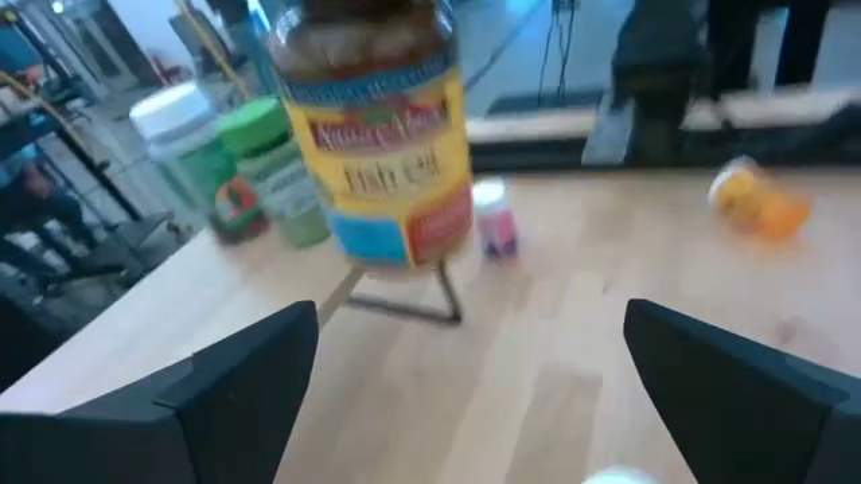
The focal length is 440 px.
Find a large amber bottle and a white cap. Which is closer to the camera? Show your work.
Large amber bottle: pixel (363, 51), depth ≈ 14.3 cm
White cap: pixel (178, 105), depth ≈ 31.6 cm
Comparison: 14.3 < 31.6
Closer: large amber bottle
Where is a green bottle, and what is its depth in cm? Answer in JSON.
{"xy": [256, 132], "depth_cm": 27.4}
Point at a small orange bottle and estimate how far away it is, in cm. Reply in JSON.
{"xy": [770, 213], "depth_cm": 37.8}
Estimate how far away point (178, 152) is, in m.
0.319
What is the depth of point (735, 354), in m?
0.074
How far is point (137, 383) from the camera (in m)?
0.066
